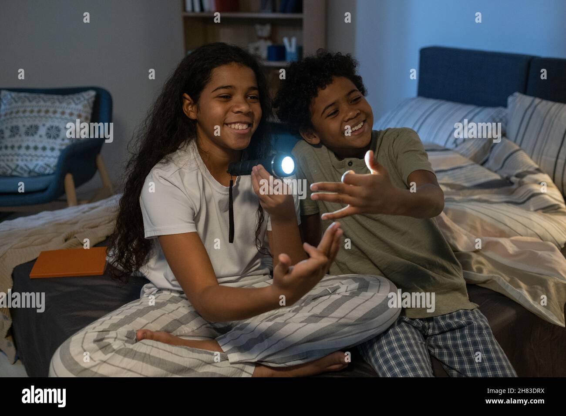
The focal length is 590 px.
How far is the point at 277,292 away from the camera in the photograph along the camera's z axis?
957 millimetres

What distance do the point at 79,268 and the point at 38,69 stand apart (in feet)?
8.72

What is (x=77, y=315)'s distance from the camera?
139cm

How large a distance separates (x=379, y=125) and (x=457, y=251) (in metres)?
1.29

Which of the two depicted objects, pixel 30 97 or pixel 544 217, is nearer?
pixel 544 217

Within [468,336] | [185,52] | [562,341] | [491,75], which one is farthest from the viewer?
[185,52]

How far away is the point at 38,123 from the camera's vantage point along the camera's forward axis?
2965 millimetres

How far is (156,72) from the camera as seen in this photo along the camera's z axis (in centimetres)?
402

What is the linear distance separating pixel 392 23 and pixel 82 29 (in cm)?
199

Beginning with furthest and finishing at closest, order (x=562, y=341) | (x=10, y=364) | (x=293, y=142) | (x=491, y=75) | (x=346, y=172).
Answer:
(x=491, y=75) → (x=293, y=142) → (x=10, y=364) → (x=562, y=341) → (x=346, y=172)

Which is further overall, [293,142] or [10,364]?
[293,142]

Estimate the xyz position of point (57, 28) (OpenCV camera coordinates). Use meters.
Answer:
(-1.45, -1.15, 3.77)

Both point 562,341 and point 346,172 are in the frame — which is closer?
point 346,172

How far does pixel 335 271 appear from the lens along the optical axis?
1410 mm

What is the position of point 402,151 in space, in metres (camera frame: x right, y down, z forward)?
(0.28, -0.13, 1.36)

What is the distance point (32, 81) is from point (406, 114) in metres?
2.50

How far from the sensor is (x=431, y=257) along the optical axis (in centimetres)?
134

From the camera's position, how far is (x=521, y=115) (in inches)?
90.9

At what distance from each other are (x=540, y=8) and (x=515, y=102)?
49cm

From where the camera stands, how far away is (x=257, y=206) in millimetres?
1352

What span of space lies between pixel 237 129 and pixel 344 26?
243cm

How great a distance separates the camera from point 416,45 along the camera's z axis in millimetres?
3125

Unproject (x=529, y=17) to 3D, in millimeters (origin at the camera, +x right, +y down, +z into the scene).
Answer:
(1085, -839, 2590)
